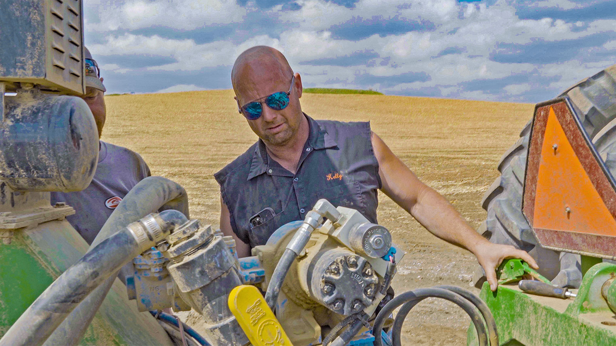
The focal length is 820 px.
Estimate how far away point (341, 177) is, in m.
2.32
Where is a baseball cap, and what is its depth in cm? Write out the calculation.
Location: (92, 72)
Edges: (84, 47), (100, 90)
Size in pixels = √((100 − 84)² + (90 − 47)²) = 46 px
Actual size ≈ 13.2 cm
Distance = focal length × actual size / size in pixels = 820 × 13.2 / 46 = 235.3 cm
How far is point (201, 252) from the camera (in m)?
1.42
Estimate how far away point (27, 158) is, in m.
1.45
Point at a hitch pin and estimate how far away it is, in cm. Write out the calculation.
Location: (544, 289)
Edges: (517, 284), (576, 295)
Size in pixels = √((576 − 517)² + (295 − 284)²) = 60 px
Actual size ≈ 13.1 cm
Distance = focal length × actual size / size in pixels = 820 × 13.1 / 60 = 179.0 cm
